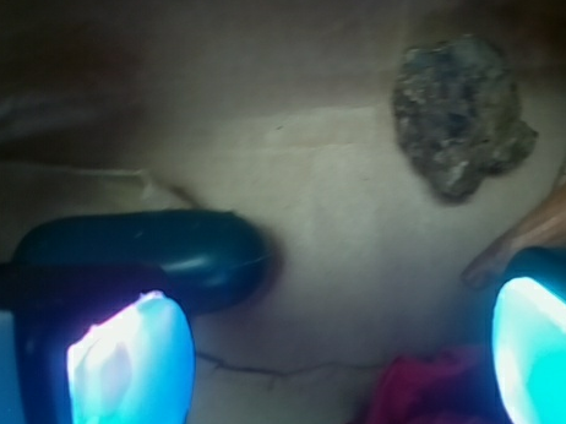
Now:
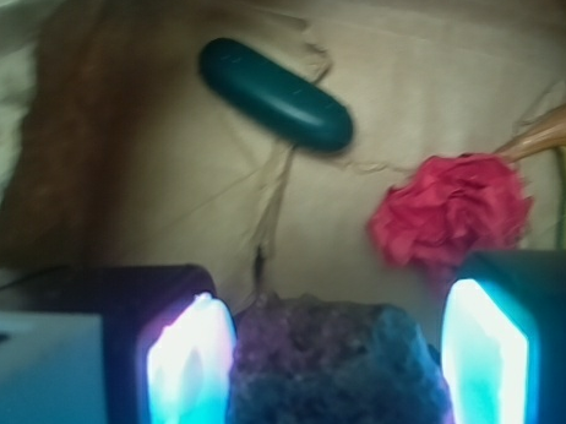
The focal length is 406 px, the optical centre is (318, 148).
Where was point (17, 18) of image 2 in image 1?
out of view
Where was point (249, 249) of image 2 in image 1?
out of view
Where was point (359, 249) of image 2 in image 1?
out of view
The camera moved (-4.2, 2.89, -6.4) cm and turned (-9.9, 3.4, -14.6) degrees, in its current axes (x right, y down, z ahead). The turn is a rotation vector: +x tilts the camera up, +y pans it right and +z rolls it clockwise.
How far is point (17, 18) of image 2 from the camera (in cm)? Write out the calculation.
Match in image 1: out of view, so can't triangulate
Estimated depth ≈ 8.1 cm
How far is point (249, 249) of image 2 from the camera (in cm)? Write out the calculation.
Match in image 1: out of view, so can't triangulate
Estimated depth ≈ 17.5 cm
